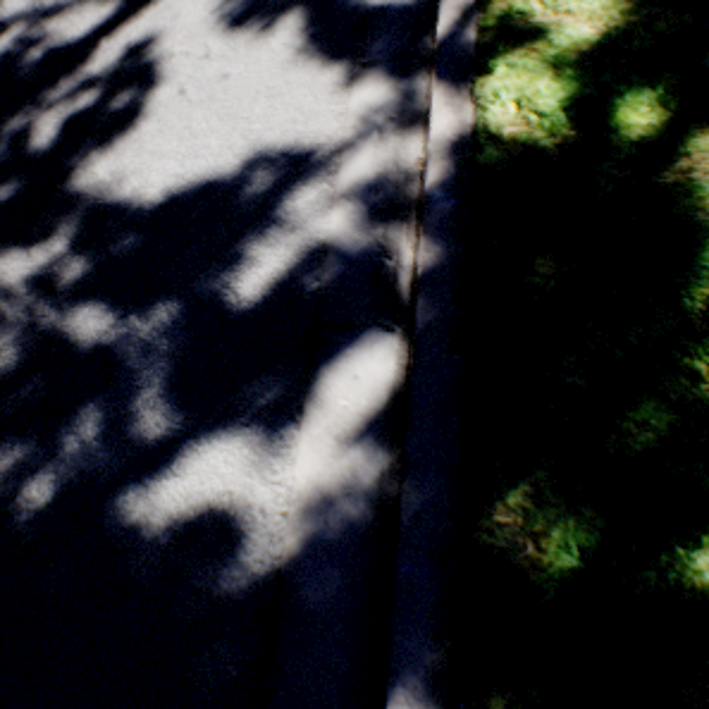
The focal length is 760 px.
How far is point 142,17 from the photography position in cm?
377

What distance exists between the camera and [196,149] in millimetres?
3289

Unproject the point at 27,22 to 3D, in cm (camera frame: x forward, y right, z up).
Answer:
(392, -186, 189)

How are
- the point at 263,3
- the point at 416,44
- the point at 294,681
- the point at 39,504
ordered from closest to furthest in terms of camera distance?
the point at 294,681, the point at 39,504, the point at 416,44, the point at 263,3

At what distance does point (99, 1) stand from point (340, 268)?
7.69 feet

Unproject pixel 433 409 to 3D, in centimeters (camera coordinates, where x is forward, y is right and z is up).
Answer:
(249, 22, -16)

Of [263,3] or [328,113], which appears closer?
[328,113]

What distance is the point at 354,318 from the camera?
2809mm

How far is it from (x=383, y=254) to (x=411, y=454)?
83 cm

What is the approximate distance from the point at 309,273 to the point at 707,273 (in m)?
1.29

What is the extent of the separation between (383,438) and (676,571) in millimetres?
857

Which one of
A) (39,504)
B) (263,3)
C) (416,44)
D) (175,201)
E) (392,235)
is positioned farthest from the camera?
(263,3)

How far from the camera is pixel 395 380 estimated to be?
8.81 feet

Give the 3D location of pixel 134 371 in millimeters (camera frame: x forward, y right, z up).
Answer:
(2821, -842, -60)

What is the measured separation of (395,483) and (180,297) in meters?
1.09

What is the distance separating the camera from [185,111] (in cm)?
341

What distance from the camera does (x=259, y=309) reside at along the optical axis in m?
2.87

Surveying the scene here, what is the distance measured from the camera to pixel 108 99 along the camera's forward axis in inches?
139

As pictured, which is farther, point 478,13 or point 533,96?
point 478,13

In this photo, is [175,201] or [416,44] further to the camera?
[416,44]

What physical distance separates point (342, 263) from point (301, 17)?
1465 mm

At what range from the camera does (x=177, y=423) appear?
8.88ft

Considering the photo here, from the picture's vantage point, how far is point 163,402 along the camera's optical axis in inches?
108
